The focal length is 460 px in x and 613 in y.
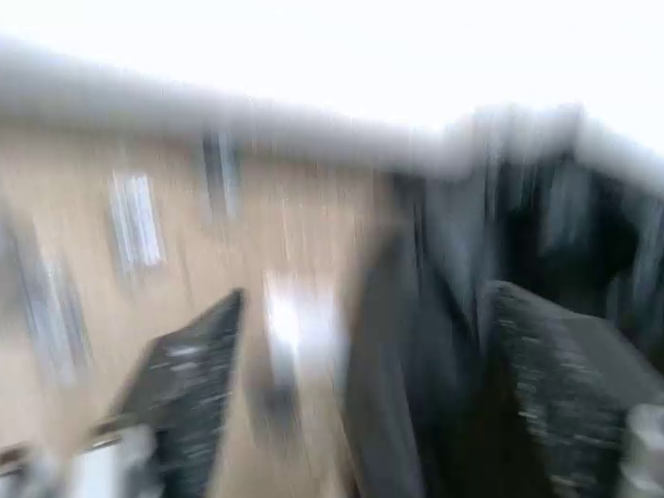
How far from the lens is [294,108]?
1.847ft

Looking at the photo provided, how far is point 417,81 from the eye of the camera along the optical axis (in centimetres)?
55.5

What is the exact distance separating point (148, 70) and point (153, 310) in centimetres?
21.0

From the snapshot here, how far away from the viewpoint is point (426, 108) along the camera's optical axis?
1.903ft

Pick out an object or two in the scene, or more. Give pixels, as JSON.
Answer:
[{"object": "bag", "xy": [447, 360]}]

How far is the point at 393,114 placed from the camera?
583 millimetres

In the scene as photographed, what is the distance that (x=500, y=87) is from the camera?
0.568m

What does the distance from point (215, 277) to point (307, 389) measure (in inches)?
5.16

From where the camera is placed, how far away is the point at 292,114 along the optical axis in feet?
1.860

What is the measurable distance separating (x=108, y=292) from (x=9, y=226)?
4.30 inches

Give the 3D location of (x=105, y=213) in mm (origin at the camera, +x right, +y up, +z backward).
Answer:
(-236, 27, -478)

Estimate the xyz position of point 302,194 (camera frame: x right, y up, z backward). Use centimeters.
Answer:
(-3.6, 4.9, -56.1)

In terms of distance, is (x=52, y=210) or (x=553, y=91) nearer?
(x=52, y=210)

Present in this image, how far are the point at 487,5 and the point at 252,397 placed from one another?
1.298ft

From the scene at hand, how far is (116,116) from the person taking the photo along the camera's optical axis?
0.537 metres

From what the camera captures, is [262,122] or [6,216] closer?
[6,216]

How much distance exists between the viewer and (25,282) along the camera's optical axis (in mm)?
428
